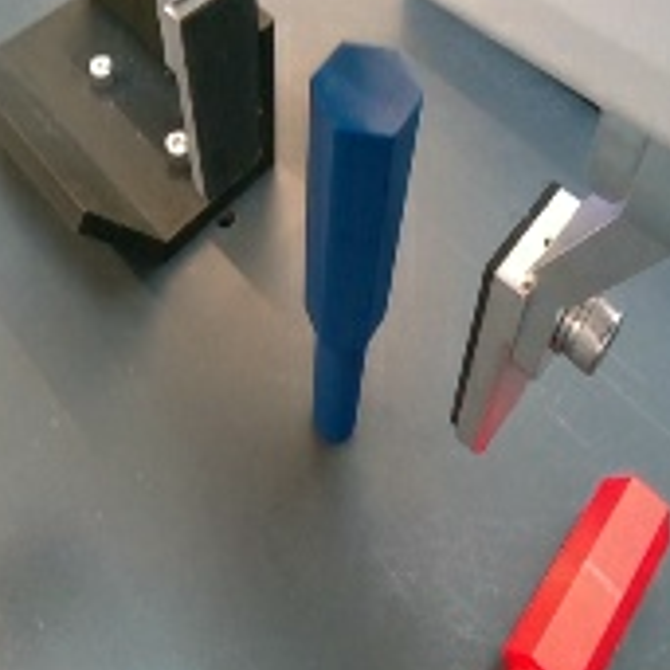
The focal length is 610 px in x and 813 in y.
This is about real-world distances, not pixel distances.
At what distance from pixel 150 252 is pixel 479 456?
12.8cm

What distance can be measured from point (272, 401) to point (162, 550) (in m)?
0.05

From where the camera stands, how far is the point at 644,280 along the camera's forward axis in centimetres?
24.0

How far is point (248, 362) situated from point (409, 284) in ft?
0.21

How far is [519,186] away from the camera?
259mm

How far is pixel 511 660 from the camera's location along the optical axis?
162 mm

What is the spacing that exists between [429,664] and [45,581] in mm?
114

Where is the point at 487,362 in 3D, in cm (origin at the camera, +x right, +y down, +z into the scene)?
(2.9, 0.4, 11.8)

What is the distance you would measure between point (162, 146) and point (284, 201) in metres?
0.05

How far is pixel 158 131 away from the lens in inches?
9.88

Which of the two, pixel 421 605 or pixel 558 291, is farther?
pixel 421 605

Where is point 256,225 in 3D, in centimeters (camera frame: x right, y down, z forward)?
(-3.1, -3.2, 24.0)

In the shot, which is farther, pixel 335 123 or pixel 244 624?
pixel 244 624

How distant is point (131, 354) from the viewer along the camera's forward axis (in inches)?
8.29

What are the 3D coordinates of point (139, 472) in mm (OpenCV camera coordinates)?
(-63, 33, 191)

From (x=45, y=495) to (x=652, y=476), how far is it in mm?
196

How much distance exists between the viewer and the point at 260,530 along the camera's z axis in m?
0.18

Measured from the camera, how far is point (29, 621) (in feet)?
0.55

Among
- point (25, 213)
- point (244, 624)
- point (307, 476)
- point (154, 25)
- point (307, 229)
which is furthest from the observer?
point (154, 25)

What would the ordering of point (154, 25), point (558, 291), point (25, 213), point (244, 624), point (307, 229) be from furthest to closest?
point (154, 25) → point (25, 213) → point (244, 624) → point (307, 229) → point (558, 291)

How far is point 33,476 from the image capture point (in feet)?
0.62

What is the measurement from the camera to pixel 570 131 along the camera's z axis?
275 mm

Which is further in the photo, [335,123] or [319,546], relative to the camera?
[319,546]
